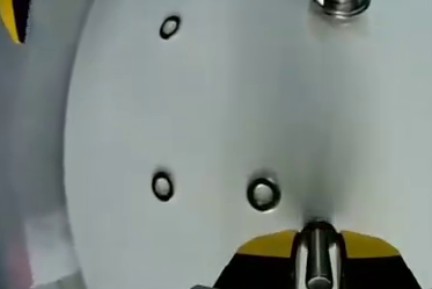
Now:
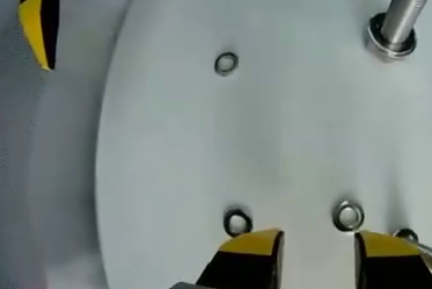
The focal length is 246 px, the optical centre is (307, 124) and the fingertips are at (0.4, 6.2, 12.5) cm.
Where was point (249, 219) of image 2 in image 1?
[171, 183]
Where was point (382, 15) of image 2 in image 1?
out of view
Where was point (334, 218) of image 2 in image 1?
[248, 194]
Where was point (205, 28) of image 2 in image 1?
out of view
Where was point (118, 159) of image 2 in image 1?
[82, 121]
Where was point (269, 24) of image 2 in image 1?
out of view
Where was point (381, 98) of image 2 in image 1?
[318, 64]
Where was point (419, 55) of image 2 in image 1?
[373, 18]
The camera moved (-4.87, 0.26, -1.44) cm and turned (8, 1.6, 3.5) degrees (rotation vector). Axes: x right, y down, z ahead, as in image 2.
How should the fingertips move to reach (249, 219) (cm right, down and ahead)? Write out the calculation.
In image 1: (171, 183)
Lens distortion: too large to triangulate
Depth ≈ 14.0 cm
Right of the camera ≈ -3.5 cm
Down from the camera ≈ 5.8 cm
From the fingertips = (right, down, depth) - fingertips = (-3.5, 5.8, 14.0) - (0.4, 6.2, 12.5) = (-3.9, -0.4, 1.5) cm
Between the fingers? maybe
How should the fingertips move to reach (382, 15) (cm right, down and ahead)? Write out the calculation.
In image 1: out of view, so can't triangulate
Depth ≈ 15.8 cm
Right of the camera ≈ 5.4 cm
Down from the camera ≈ -7.8 cm
From the fingertips = (right, down, depth) - fingertips = (5.4, -7.8, 15.8) - (0.4, 6.2, 12.5) = (5.0, -14.0, 3.3) cm
Between the fingers? no
